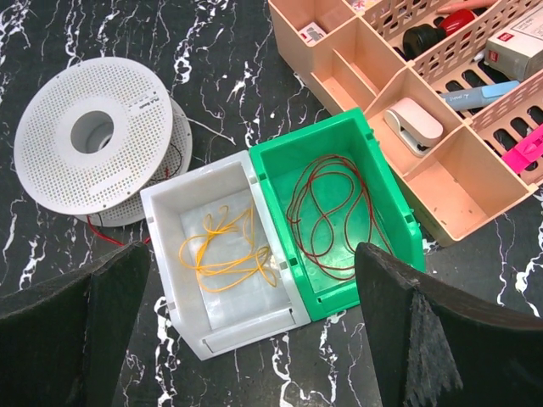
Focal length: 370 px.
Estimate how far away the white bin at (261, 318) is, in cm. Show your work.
Physical size ≈ 18.3 cm
Opposite edges: (186, 173), (249, 343)
Apparent size = √((249 − 186)² + (343 − 173)²) = 181 px
Depth = focal length × physical size ÷ apparent size = 370 × 18.3 ÷ 181 = 37.4 cm
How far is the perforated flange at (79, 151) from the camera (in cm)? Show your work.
Physical size ≈ 19.7 cm
Opposite edges: (38, 202), (148, 69)
Apparent size = √((148 − 38)² + (202 − 69)²) = 173 px
Depth = focal length × physical size ÷ apparent size = 370 × 19.7 ÷ 173 = 42.1 cm
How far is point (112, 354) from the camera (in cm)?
11.3
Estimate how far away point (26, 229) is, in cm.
48.0
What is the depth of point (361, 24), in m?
0.386
